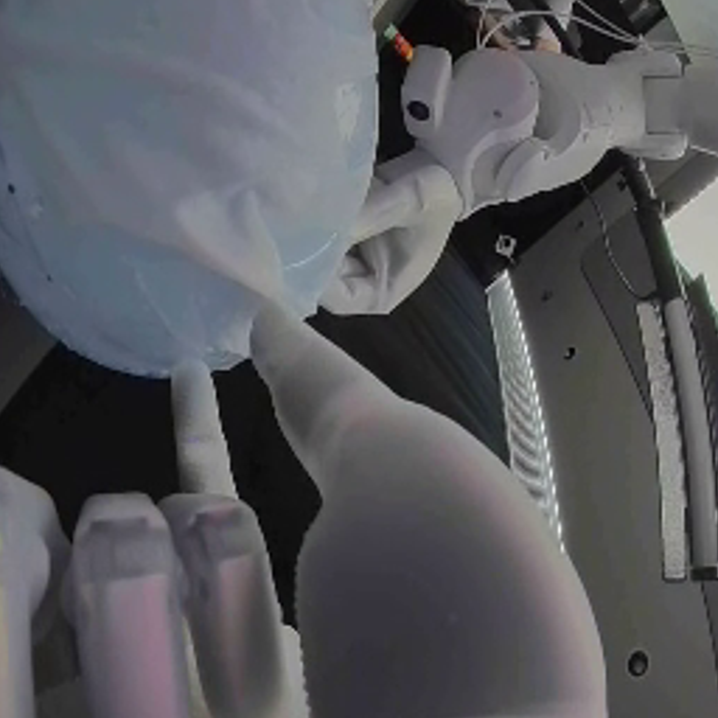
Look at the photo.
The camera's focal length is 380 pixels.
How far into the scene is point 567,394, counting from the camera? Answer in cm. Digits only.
179
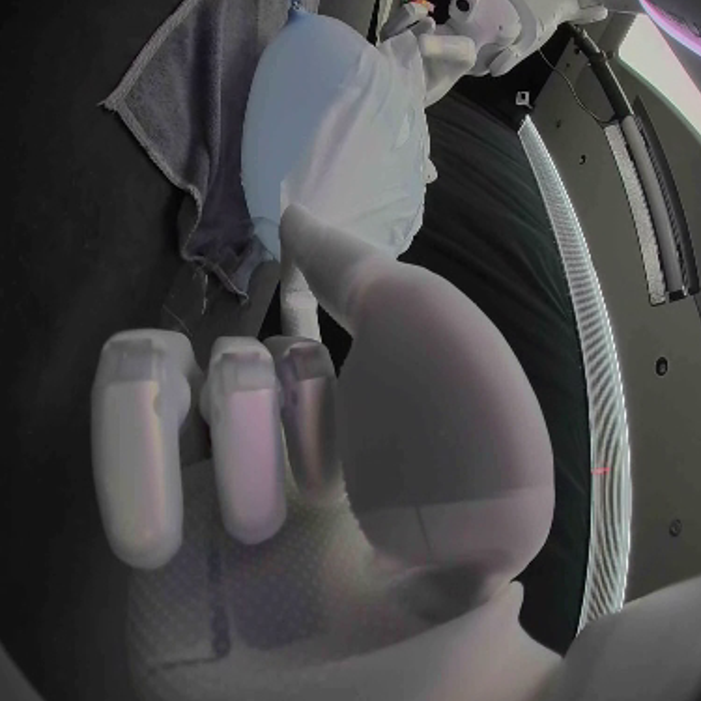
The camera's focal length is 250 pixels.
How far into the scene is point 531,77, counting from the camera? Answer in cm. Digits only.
137
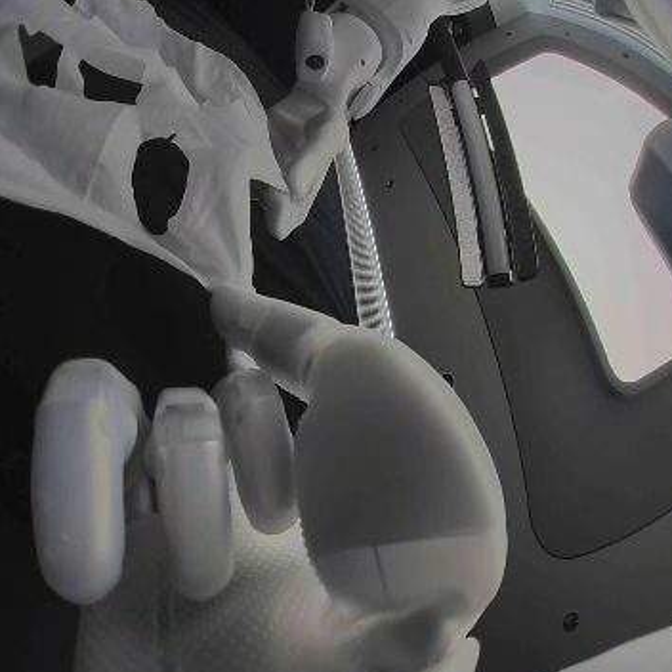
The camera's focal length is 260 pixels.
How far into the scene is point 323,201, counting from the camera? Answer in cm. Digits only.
171
